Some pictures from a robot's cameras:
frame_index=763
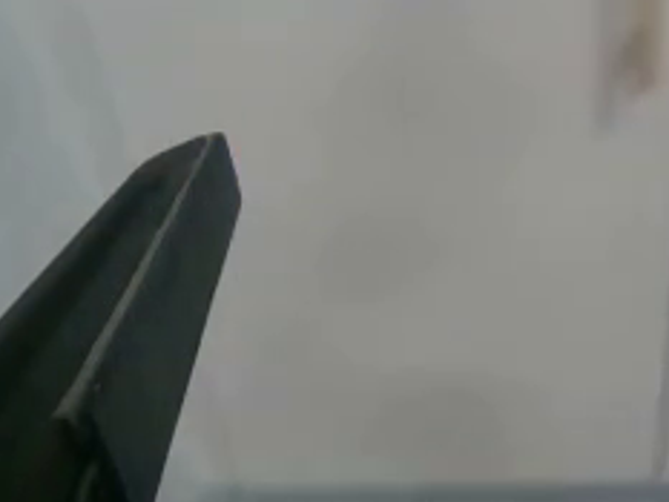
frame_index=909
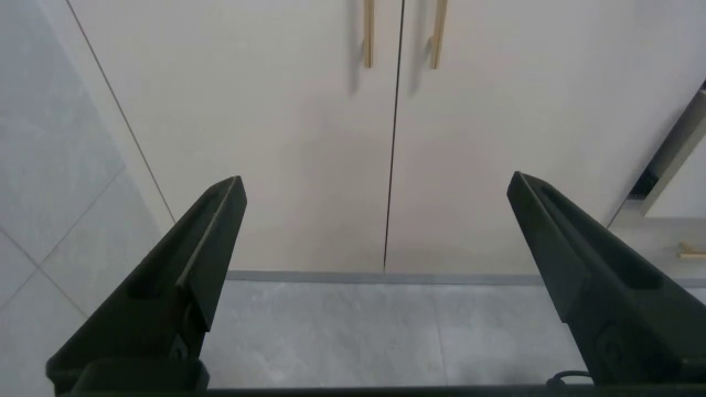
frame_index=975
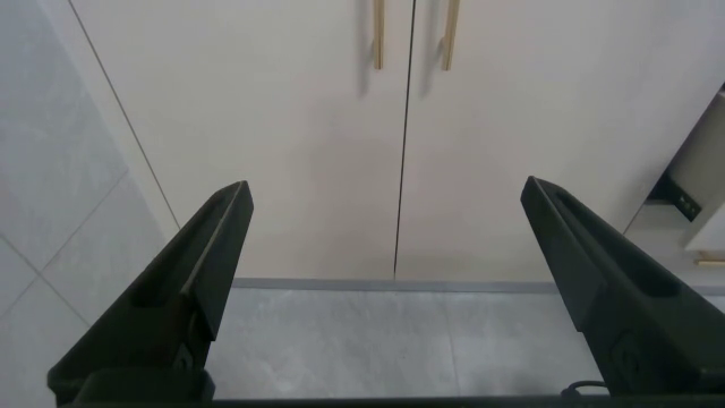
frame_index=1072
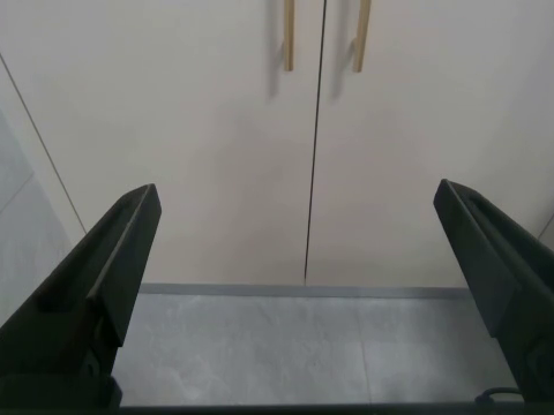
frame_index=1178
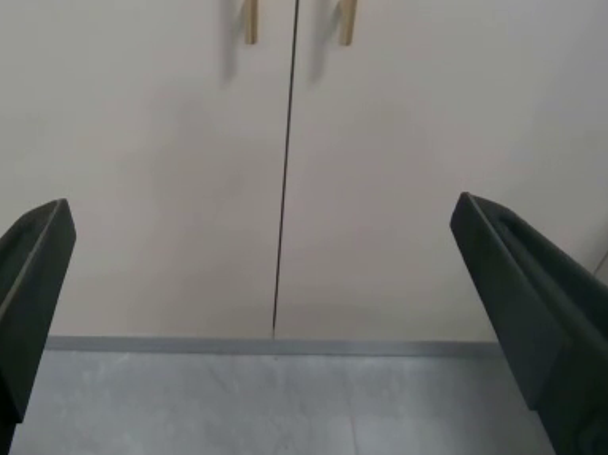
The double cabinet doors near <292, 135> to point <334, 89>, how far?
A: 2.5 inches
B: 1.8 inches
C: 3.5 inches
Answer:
A
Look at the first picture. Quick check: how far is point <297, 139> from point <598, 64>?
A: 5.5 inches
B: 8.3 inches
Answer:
B
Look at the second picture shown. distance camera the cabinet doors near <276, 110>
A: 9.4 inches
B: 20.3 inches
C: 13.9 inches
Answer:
B
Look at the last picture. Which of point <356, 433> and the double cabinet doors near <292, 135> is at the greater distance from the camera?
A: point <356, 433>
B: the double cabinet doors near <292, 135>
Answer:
A
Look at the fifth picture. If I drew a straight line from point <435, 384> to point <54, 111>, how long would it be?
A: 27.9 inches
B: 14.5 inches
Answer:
A
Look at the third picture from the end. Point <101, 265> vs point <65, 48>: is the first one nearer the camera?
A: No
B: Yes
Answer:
A
